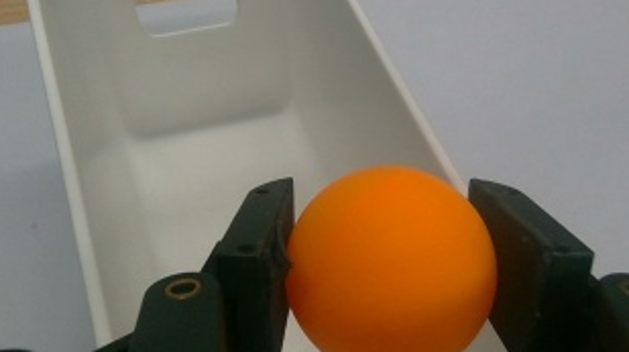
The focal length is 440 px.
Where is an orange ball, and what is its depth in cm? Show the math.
Position in the image: (391, 283)
Edge pixels: (290, 272), (495, 272)
Span in pixels = 495 - 290 = 205 px
True span ≈ 4.1 cm
Distance from the camera = focal length * true span / span in pixels = 440 * 4.1 / 205 = 8.8 cm
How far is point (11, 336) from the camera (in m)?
0.185
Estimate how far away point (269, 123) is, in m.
0.241
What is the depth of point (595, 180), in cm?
25.3
